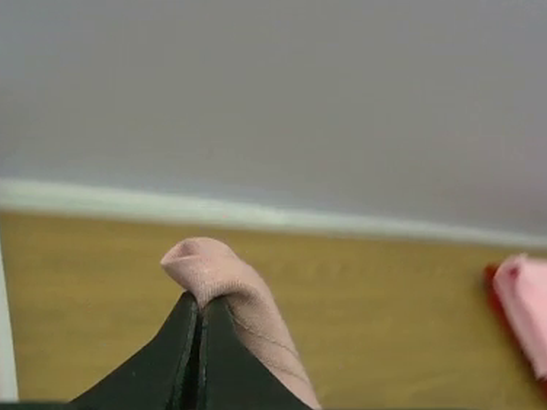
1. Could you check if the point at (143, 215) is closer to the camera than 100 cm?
Yes.
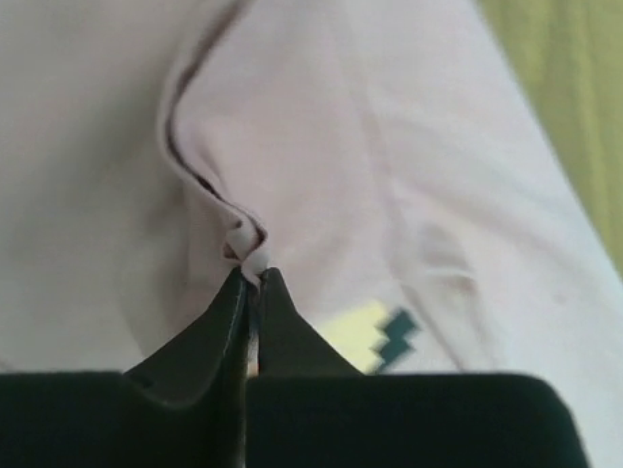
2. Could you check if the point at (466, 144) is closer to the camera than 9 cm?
No.
